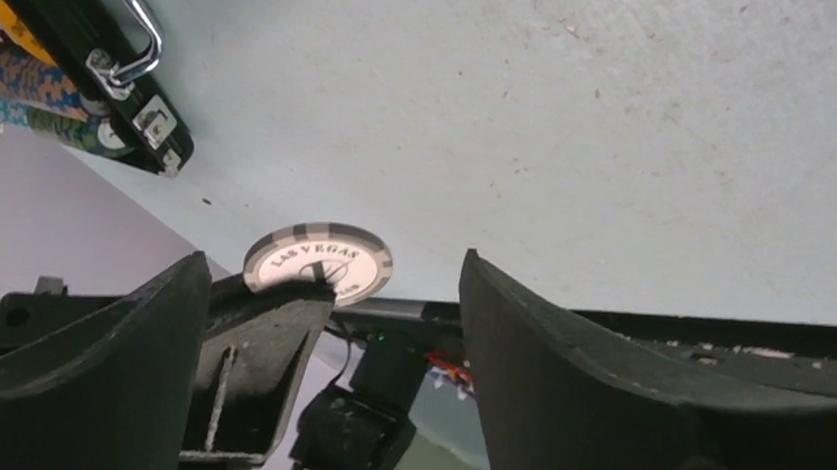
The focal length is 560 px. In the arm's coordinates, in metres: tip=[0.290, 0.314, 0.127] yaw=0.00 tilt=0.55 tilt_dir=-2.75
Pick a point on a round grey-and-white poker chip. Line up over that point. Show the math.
Round grey-and-white poker chip: pixel (332, 251)
Where the gripper would land: (492, 2)
Error right in the picture: about -0.001 m
Error up in the picture: about 0.009 m (measured in the arm's xy plane; from this camera angle, the point appears below the landing spot)
Picture right, in the arm's axes = (cos(yaw), sin(yaw)) = (cos(0.00), sin(0.00)) = (1.000, 0.000)
Picture up, in the arm's axes = (-sin(yaw), cos(yaw)) = (0.000, 1.000)
Move = error right * picture right + error up * picture up = -0.001 * (1.000, 0.000) + 0.009 * (0.000, 1.000) = (-0.001, 0.009) m
Goal = tip + move = (0.290, 0.314) + (-0.001, 0.009) = (0.289, 0.323) m
Distance to move = sqrt((-0.001)^2 + 0.009^2) = 0.009 m
Lined up before the move (within 0.02 m)? 0.009 < 0.02, so yes
